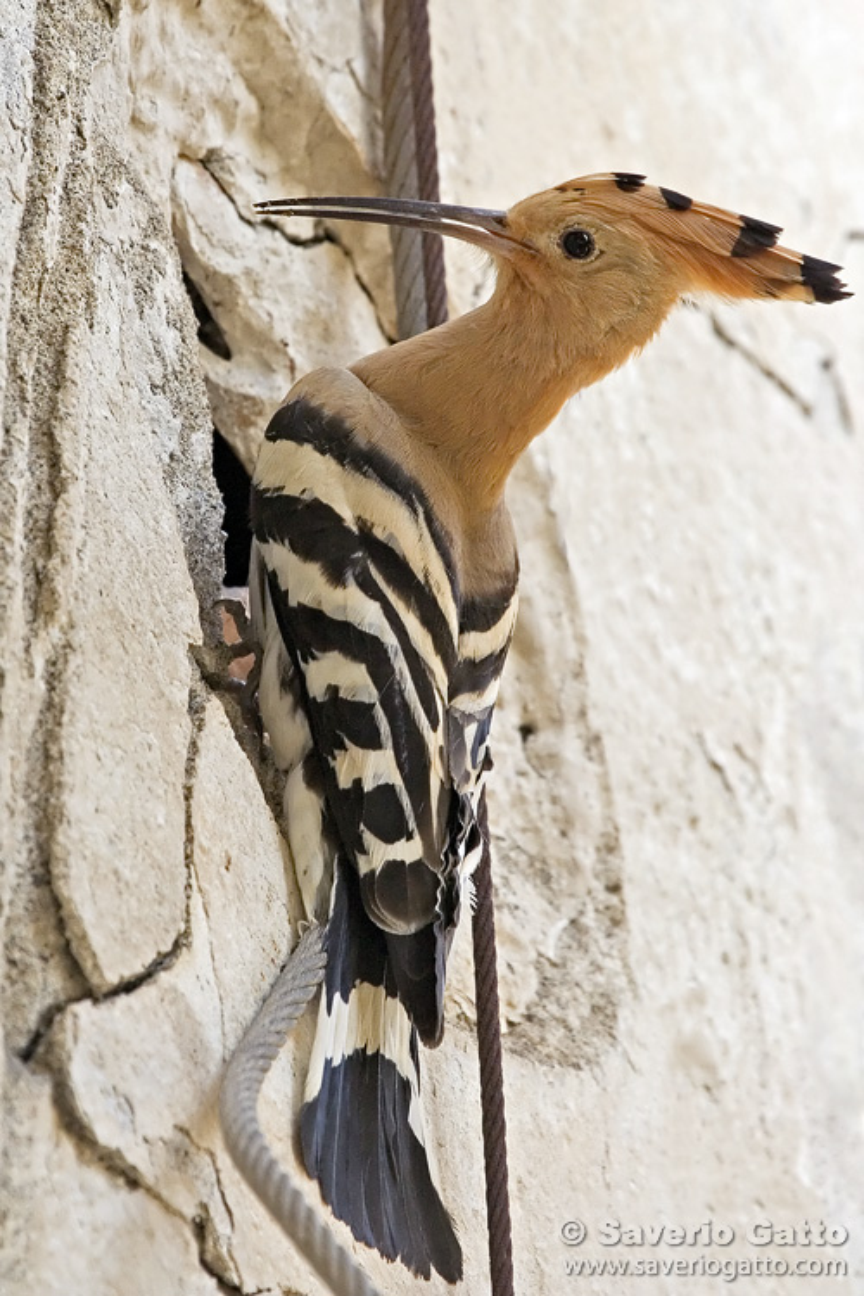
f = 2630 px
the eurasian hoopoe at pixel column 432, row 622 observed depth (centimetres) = 55.2
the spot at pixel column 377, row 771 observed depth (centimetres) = 52.9
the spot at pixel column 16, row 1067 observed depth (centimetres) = 45.1
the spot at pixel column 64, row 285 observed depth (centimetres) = 51.7
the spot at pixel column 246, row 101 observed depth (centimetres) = 65.3
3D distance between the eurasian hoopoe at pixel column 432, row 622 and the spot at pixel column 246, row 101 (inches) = 6.7
